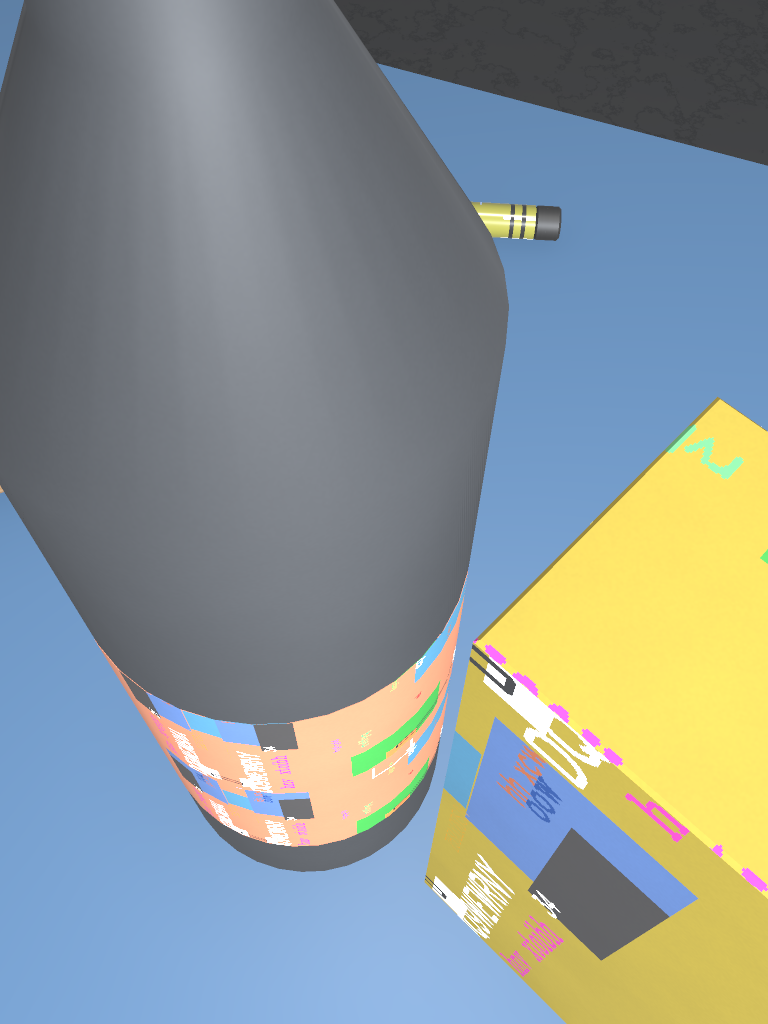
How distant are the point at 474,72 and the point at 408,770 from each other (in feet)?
4.77

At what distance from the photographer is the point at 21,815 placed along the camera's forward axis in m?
0.35

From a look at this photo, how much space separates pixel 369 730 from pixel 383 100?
142 mm

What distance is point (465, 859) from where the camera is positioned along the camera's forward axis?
27.5 centimetres

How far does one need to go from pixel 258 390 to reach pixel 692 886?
4.05 inches

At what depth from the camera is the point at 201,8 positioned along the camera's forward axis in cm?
10.6

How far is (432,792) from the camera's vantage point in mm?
359

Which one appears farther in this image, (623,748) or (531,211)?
(531,211)

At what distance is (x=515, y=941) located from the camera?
29.8cm

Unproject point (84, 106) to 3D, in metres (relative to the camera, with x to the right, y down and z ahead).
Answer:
(-0.033, -0.044, 0.114)

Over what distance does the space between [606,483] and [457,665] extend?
9.9 cm

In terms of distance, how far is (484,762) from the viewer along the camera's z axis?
0.667 ft

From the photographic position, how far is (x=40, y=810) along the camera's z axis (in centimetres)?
35.6

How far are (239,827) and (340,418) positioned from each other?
0.652ft

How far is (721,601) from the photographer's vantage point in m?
0.17

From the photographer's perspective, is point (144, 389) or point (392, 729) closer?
point (144, 389)

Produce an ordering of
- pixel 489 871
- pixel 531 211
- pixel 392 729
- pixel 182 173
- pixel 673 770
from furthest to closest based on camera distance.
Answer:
pixel 531 211, pixel 489 871, pixel 392 729, pixel 673 770, pixel 182 173

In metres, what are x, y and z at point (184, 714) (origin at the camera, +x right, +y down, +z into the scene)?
(-0.041, 0.041, 0.215)

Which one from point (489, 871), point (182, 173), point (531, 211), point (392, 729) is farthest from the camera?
point (531, 211)

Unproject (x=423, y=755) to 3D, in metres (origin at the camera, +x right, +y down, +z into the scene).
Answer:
(0.011, 0.068, 0.296)

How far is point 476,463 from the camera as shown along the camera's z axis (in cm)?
17.3

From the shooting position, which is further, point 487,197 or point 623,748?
point 487,197

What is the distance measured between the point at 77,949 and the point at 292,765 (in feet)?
0.49
